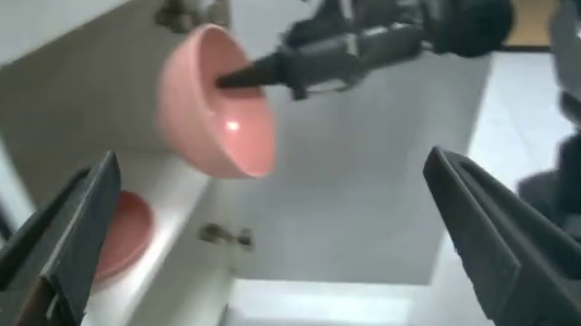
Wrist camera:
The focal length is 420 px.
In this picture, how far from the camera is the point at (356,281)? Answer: 845 millimeters
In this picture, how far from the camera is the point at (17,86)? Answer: 676 millimeters
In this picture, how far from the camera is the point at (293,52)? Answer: 409 millimeters
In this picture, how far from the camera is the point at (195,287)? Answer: 808 millimeters
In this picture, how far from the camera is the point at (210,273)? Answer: 839 millimeters
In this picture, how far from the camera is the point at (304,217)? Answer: 749 millimeters
